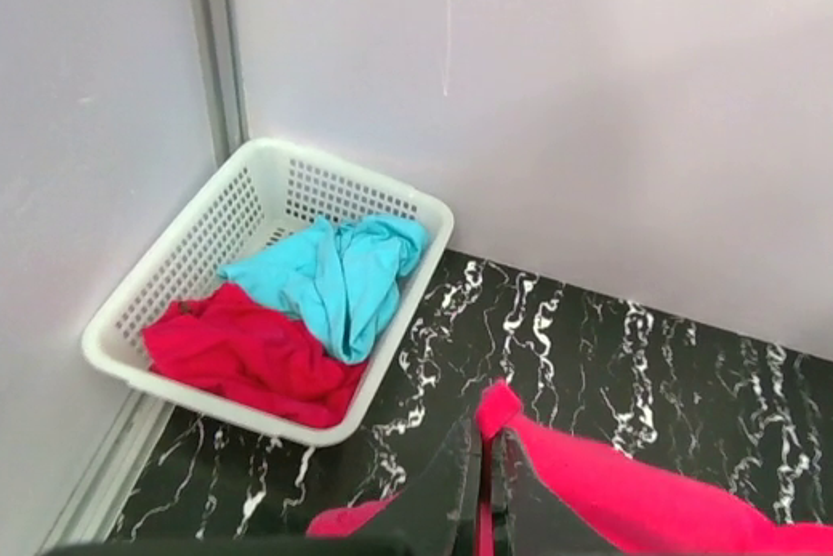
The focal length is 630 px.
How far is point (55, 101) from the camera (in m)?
0.451
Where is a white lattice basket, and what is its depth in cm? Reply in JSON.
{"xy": [268, 193], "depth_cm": 76.7}
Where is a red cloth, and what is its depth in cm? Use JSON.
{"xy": [223, 345], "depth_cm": 59.5}
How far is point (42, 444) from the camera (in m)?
0.551
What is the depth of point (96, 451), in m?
0.622
